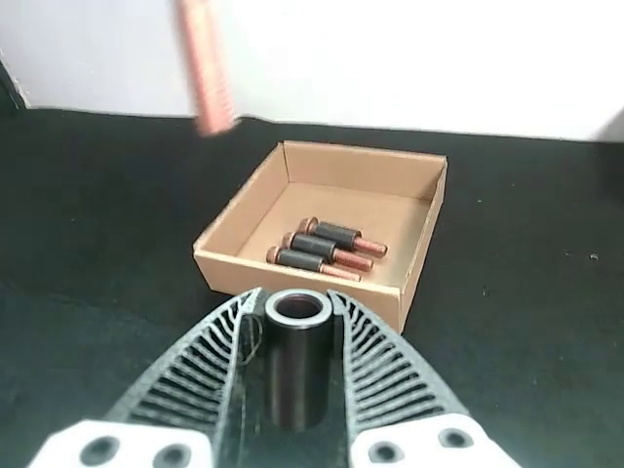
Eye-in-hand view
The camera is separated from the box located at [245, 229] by 37.0 centimetres.
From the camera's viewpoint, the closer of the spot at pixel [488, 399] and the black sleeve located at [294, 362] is the black sleeve located at [294, 362].
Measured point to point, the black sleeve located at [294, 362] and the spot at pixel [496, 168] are 35.9 centimetres apart.
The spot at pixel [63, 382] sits 29.8 centimetres from the camera.
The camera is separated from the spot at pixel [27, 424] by 27.7 centimetres.
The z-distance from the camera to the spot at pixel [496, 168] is 41.8 centimetres.
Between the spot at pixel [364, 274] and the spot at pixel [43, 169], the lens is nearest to the spot at pixel [364, 274].
